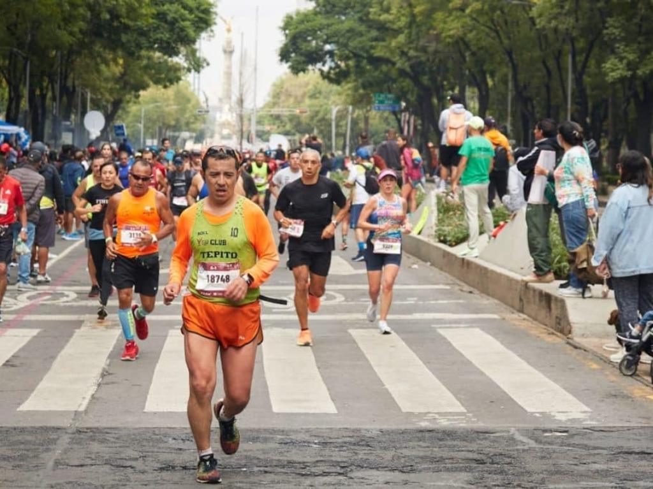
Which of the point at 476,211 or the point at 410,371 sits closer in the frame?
the point at 410,371

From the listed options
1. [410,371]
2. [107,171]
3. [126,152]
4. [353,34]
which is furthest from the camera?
[353,34]

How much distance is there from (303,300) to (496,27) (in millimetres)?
45438

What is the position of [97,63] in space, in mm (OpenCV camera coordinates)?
(-9564, -7577, 62000)

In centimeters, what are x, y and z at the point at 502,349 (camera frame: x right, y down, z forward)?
(157, 94, 1325)

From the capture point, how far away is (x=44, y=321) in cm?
1519

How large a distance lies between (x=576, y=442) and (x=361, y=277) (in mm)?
11921

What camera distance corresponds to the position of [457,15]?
194 ft

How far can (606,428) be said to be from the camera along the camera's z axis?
9.30 meters

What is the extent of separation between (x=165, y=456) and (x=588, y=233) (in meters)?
7.14

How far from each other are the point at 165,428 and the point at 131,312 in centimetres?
370

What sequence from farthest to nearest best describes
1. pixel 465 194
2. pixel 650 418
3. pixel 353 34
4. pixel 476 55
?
pixel 353 34, pixel 476 55, pixel 465 194, pixel 650 418

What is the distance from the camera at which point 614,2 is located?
45.7 metres

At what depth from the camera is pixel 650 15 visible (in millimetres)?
45938

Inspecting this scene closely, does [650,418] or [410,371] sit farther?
[410,371]

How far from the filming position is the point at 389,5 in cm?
7194

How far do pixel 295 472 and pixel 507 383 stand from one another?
3.86 metres

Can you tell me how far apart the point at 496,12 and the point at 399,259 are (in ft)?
143

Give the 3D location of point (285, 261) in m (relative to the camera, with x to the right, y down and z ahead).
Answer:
(-0.64, 0.26, 23.20)

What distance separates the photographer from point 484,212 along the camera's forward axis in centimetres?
2025

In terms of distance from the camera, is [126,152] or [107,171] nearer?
[107,171]

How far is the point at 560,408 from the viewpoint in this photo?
10102mm

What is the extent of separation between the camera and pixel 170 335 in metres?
14.1
